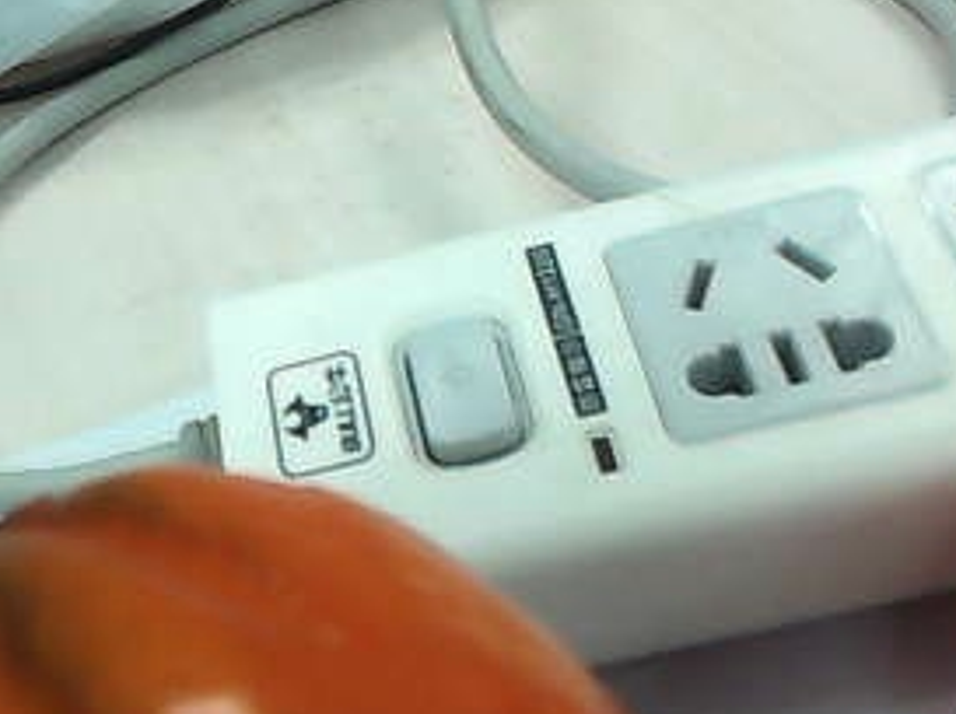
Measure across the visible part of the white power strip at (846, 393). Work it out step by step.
Actual span ≈ 5.8 cm
Edge pixels: (791, 162), (896, 597)
Span in the image = √((896 - 791)² + (597 - 162)²) = 447 px
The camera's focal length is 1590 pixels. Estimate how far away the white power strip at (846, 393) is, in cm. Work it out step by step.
Distance from the camera = focal length · actual span / span in the image = 1590 · 5.8 / 447 = 20.6 cm
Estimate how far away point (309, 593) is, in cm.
8.6
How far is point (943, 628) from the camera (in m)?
0.21
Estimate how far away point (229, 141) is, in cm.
29.8
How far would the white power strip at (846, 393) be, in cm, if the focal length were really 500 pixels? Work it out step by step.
Distance from the camera = focal length · actual span / span in the image = 500 · 5.8 / 447 = 6.5 cm
